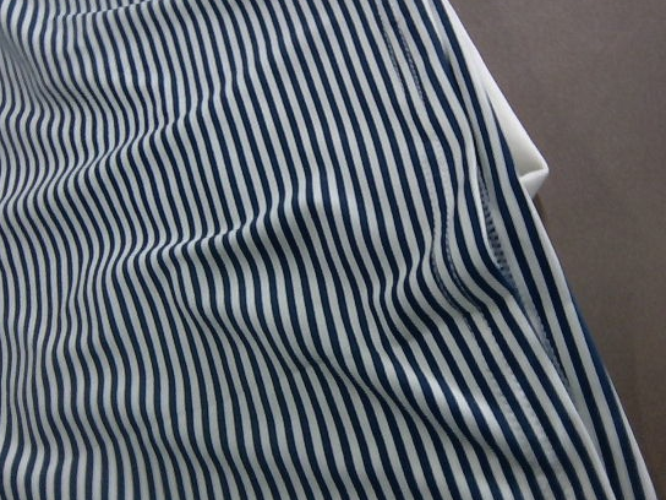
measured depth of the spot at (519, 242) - 8 in
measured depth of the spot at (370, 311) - 8 in
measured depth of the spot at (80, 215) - 11 in
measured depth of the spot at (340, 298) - 9 in
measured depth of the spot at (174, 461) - 9 in
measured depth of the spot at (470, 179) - 8 in
